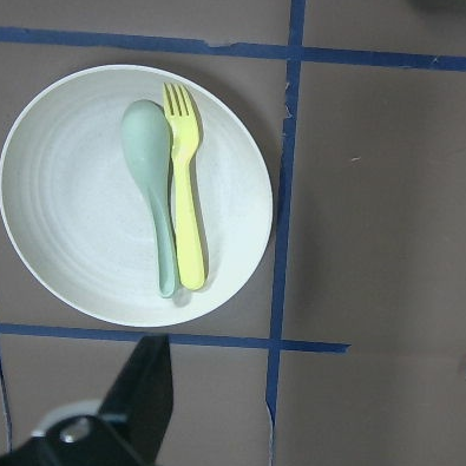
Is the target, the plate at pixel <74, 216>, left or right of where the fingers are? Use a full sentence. Relative to my fingers, the plate at pixel <74, 216> is on my left.
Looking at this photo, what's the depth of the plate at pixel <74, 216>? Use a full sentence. From where the picture was taken, the plate at pixel <74, 216> is about 428 mm away.
